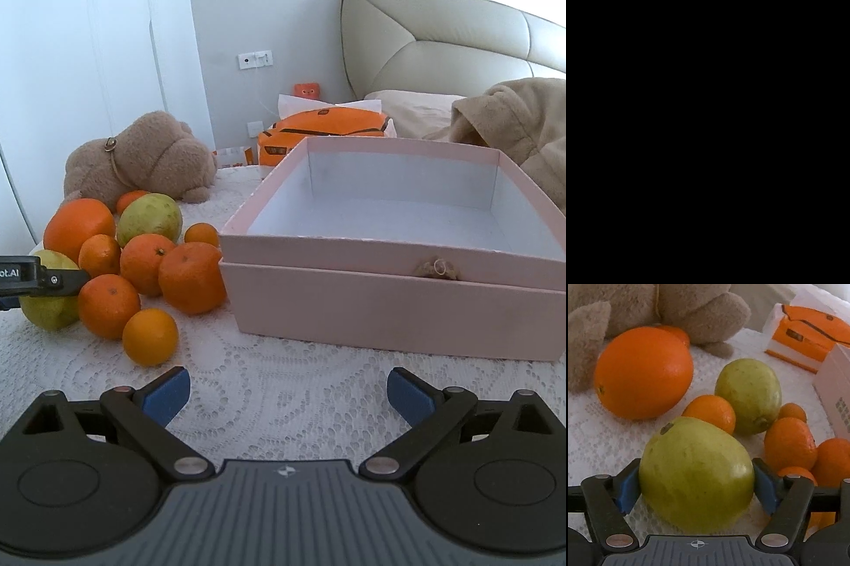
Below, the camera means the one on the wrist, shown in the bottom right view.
The large orange at (643, 372) is roughly 78 millimeters across.
